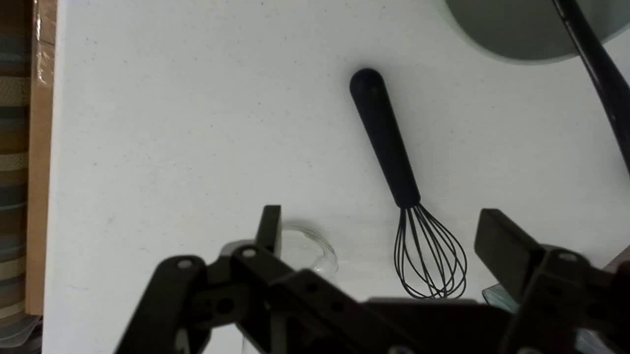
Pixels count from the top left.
Q1. If this scene were split into depth-ordered layers for compositing, would the layer for the whisk sit below the layer for the dark handle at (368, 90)?
A1. yes

Q2. Zoomed in at the bottom of this image and scrolling up, which of the dark handle or the whisk comes into view first?
A2. the whisk

